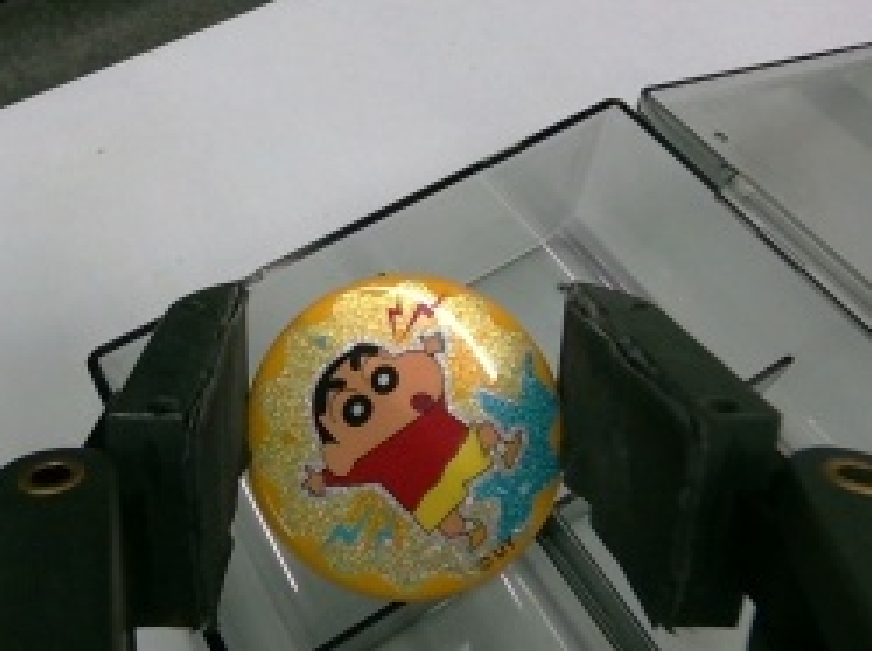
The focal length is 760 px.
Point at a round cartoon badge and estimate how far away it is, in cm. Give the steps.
Location: (404, 432)
Edge pixels: (404, 278), (404, 600)
Size in the image = 600 - 278 = 322 px
True size ≈ 3.7 cm
Depth = focal length * true size / size in the image = 760 * 3.7 / 322 = 8.7 cm
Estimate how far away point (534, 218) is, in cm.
18.4
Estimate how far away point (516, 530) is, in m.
0.085
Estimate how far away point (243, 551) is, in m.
0.161
